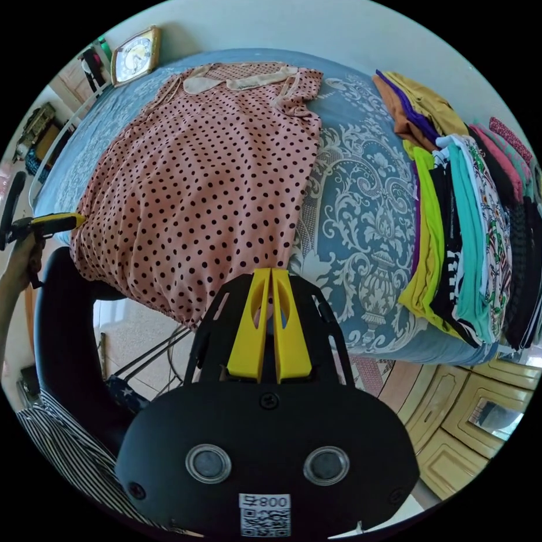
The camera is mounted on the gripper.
Need the camera-distance difference: the spot at pixel (141, 307) minus the spot at pixel (366, 176). (in centimetres) Use a full sentence.
Subtracting the depth of the spot at pixel (366, 176) from that of the spot at pixel (141, 307) gives 69.3 centimetres.
How far from the spot at pixel (177, 238) is the spot at pixel (194, 245), in centimetres? Use a full sentence.
The straight-line distance between the spot at pixel (194, 245) and the spot at pixel (177, 238) is 3.5 centimetres.
Distance, the spot at pixel (320, 139) to the spot at pixel (128, 266), in centimetres? Use a full sentence.
The vector from the spot at pixel (320, 139) to the spot at pixel (128, 266) has a length of 49.8 centimetres.
Now find how far the spot at pixel (366, 176) is from the spot at pixel (202, 176). (in centimetres) Use a full sentence.
The spot at pixel (202, 176) and the spot at pixel (366, 176) sit about 34.6 centimetres from each other.
Which is further into the scene, the spot at pixel (202, 176) or the spot at pixel (320, 139)? Use a full sentence.
Comparing the spot at pixel (320, 139) and the spot at pixel (202, 176), the more distant object is the spot at pixel (320, 139).
How far away from the viewer does the spot at pixel (128, 266) sit, in centimetres? Use a full sentence.
The camera sees the spot at pixel (128, 266) at a depth of 24.7 centimetres.
Distance of the spot at pixel (194, 245) from the lens, in centimetres? Use a full sentence.
The distance between the lens and the spot at pixel (194, 245) is 24.5 centimetres.
